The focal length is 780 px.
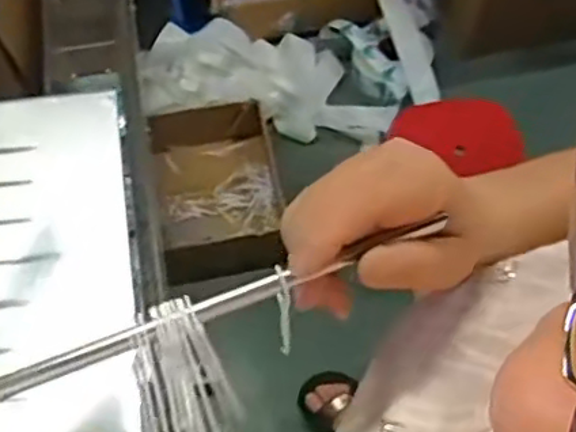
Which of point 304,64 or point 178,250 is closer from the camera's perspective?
point 178,250

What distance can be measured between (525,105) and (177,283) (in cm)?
100.2

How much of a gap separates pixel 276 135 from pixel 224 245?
1.274ft

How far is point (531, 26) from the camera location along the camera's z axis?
6.127 feet

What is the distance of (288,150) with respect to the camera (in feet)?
6.01

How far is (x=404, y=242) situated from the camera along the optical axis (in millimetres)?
322

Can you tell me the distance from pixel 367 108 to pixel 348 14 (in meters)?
0.24

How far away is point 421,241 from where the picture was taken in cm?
33.0

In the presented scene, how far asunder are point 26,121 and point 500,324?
377 millimetres

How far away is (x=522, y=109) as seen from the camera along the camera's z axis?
198.4cm

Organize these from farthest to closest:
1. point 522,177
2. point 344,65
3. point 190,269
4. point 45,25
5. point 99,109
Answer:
point 344,65
point 190,269
point 45,25
point 99,109
point 522,177

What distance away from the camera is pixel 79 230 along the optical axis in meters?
0.52

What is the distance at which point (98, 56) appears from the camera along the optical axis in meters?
1.55

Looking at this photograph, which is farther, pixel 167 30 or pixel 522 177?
pixel 167 30

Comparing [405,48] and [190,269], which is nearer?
[190,269]

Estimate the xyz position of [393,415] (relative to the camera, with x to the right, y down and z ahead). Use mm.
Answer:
(46, 88, 342)

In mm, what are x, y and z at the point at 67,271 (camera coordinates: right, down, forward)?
(-144, 36, 508)

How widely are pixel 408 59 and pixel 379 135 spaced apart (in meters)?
0.24

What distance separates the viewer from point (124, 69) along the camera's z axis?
1.58m

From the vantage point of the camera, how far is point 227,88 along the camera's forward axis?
1787 millimetres

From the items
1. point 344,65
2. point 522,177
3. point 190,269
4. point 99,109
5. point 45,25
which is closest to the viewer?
point 522,177

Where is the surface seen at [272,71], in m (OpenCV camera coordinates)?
(-0.037, -0.343, 1.836)

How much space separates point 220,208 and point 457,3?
2.528 ft
